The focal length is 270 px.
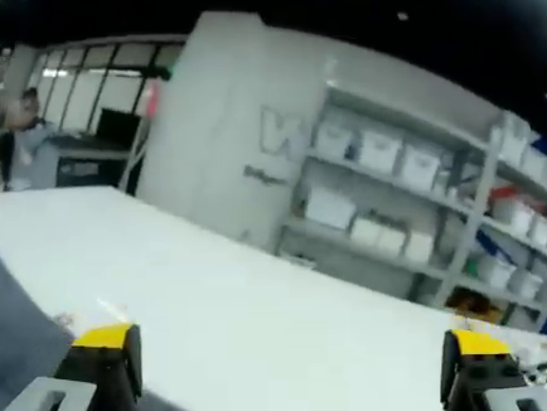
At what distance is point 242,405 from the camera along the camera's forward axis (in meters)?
0.289

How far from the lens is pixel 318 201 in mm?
2185

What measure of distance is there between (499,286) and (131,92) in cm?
529.7

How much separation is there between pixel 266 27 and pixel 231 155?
151.8 cm

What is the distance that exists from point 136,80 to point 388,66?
3519 mm

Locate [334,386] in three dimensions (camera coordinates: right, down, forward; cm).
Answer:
(10.1, 30.8, 37.1)

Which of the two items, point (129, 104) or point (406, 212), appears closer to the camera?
point (406, 212)

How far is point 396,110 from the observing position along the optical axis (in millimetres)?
1816

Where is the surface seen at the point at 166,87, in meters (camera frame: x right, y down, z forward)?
(-1.224, -1.341, 2.668)

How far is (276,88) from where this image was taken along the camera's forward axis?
2.552 m

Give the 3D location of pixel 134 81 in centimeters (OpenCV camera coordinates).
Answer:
(-218.1, -192.7, 342.7)

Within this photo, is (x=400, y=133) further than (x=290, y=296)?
Yes

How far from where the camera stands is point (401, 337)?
590mm

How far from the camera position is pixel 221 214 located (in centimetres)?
274.8

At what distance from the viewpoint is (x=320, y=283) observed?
833 millimetres

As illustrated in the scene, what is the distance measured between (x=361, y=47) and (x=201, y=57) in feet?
5.699

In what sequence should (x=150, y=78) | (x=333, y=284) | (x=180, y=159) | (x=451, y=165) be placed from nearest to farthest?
(x=333, y=284), (x=451, y=165), (x=180, y=159), (x=150, y=78)

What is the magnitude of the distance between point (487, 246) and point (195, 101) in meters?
3.575

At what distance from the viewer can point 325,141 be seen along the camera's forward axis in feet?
6.771

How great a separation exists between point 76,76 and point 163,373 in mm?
5625

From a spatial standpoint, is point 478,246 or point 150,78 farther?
point 150,78

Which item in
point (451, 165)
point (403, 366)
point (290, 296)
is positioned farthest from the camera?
point (451, 165)

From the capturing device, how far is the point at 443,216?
230.6cm
